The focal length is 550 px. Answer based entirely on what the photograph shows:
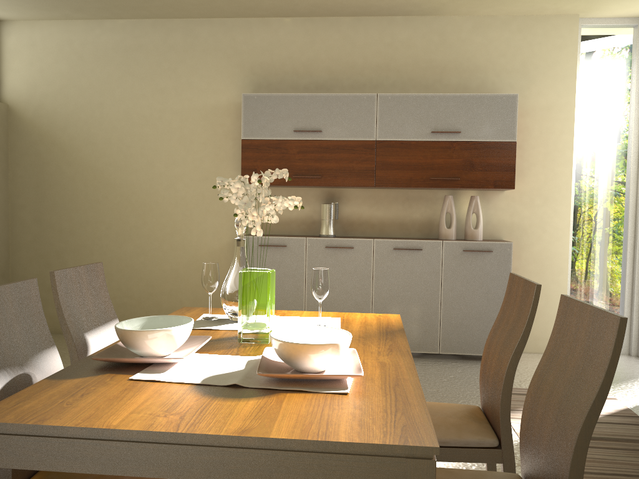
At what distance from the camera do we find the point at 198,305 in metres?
5.24

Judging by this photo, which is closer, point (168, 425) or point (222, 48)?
point (168, 425)

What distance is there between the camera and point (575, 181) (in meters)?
4.99

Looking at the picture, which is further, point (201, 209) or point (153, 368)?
point (201, 209)

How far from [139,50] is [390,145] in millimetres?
2525

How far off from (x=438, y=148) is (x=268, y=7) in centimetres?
190

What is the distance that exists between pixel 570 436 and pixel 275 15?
4535 mm

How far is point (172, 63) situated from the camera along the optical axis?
514cm

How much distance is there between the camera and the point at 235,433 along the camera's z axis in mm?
1137

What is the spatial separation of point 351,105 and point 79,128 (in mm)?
2614

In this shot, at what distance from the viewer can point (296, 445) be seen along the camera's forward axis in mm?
1116

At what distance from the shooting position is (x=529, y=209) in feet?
16.2

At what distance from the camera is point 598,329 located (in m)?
1.38

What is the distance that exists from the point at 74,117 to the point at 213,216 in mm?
1628

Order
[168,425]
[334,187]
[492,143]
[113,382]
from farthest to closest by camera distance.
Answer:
1. [334,187]
2. [492,143]
3. [113,382]
4. [168,425]

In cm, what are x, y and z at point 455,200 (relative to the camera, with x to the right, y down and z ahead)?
(123, -35, 498)

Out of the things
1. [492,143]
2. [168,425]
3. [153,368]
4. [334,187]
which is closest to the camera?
[168,425]

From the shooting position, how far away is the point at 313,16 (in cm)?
499

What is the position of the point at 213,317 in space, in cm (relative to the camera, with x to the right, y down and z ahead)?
(-44, 32, 229)

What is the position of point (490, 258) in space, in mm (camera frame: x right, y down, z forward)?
(1431, 160, 4641)

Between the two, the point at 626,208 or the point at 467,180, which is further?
the point at 626,208

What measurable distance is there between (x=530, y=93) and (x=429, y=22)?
110 cm

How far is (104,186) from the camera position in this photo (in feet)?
17.3
